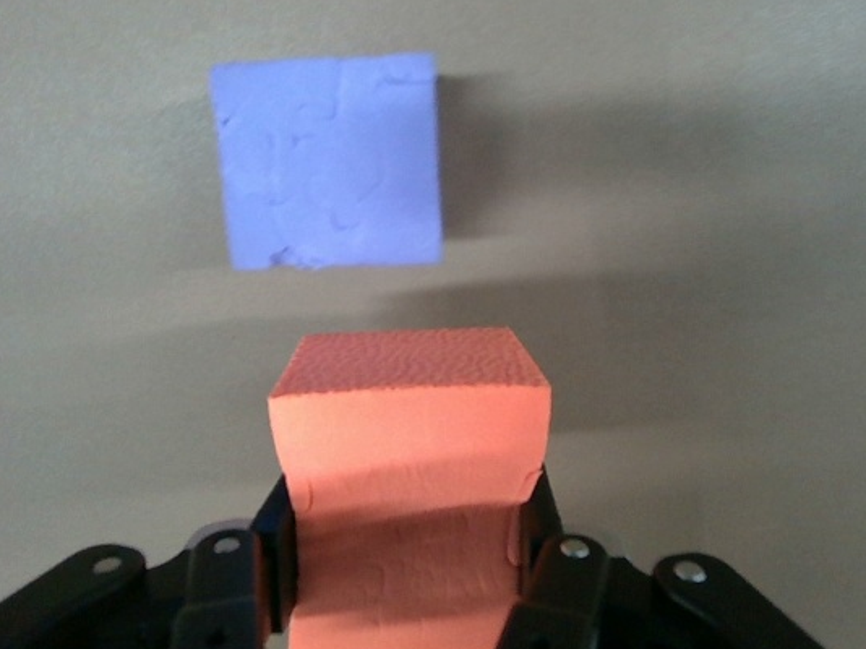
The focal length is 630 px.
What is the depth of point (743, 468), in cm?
26.8
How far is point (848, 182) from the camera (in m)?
0.24
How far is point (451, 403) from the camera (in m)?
0.13
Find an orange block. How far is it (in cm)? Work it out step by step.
Location: (412, 432)
Endpoints: (291, 494), (529, 494)
Size in the image = 529 - 291 = 238 px
Real size ≈ 5.1 cm
Depth = focal length * real size / size in the image = 630 * 5.1 / 238 = 13.5 cm
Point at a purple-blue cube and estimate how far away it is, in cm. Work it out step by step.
Location: (330, 158)
Endpoints: (221, 167), (436, 157)
Size in the image = sqrt((436 - 221)^2 + (167 - 157)^2) = 215 px
Real size ≈ 6.1 cm
Depth = focal length * real size / size in the image = 630 * 6.1 / 215 = 17.9 cm
